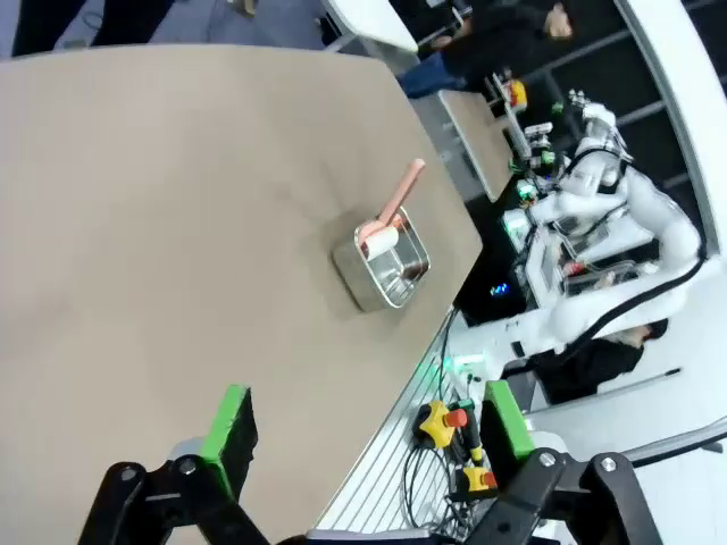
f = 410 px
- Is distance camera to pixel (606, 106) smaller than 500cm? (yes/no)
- yes
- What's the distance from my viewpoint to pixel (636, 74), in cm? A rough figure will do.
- The depth is 335cm.
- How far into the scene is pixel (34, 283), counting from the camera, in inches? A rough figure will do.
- It's roughly 10in from the lens.
